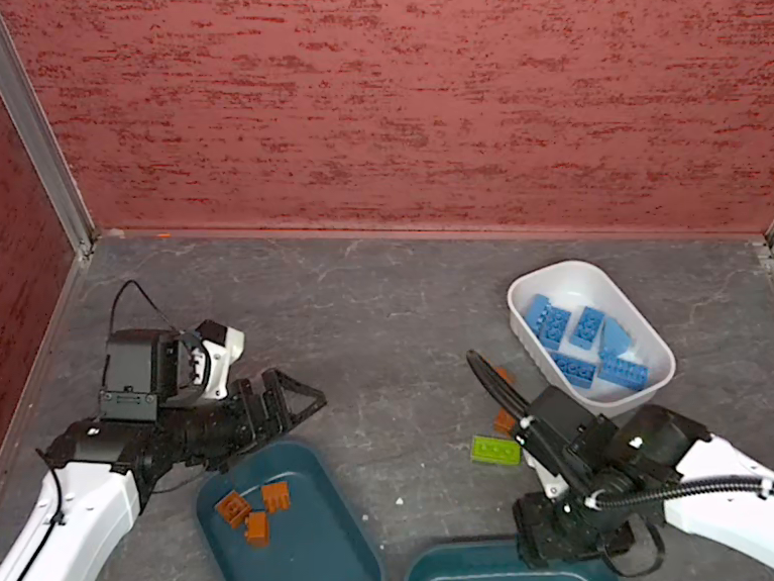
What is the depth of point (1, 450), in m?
1.03
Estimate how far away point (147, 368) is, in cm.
63.7
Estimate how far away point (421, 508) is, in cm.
93.4
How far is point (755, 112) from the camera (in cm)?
110.5
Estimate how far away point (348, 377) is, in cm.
106.4
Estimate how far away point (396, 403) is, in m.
1.04
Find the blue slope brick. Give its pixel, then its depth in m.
(614, 339), 1.109 m
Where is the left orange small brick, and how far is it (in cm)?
(236, 510), 90.4 cm
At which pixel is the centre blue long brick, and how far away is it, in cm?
(584, 331), 109.9 cm
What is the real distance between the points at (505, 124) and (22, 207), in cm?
73.7
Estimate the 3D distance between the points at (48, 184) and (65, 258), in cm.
14.2
